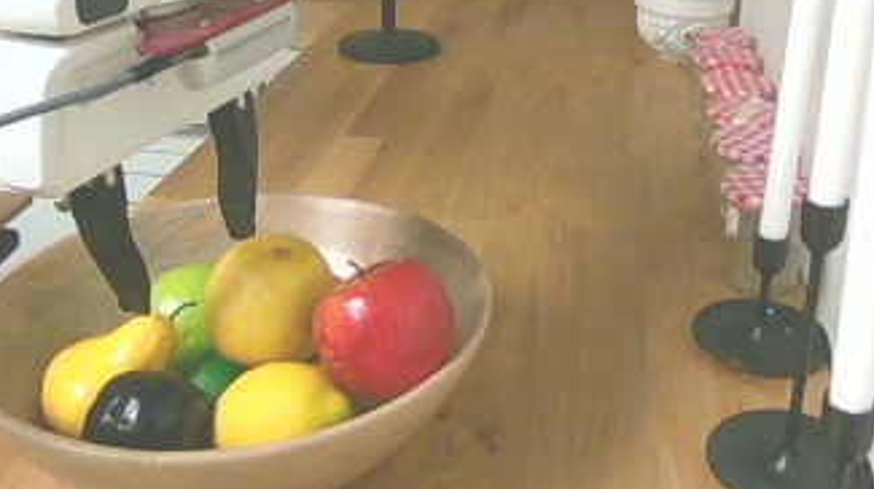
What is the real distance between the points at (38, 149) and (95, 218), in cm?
7.3
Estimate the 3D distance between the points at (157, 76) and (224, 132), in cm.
8.1
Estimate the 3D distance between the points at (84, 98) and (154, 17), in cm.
5.5
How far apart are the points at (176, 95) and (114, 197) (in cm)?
6.3
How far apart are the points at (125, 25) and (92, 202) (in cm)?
9.8
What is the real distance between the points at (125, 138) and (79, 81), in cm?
4.2
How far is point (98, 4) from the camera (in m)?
0.496
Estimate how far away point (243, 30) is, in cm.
61.6
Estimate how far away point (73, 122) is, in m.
0.510
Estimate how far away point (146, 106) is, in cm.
55.2
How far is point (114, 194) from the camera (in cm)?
54.9
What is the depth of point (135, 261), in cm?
57.0
